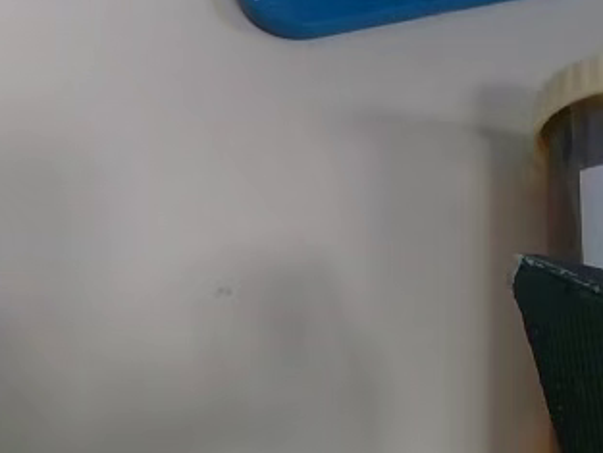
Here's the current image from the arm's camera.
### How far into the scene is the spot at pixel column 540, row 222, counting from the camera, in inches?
7.0 in.

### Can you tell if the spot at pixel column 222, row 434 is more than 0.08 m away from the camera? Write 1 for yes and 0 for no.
1

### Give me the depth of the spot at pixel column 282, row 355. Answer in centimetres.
14.7 cm.

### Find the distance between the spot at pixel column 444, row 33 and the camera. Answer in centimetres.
21.1 cm.

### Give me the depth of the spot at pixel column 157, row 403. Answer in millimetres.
136 mm.

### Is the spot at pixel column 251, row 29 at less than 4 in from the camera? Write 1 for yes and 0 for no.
0

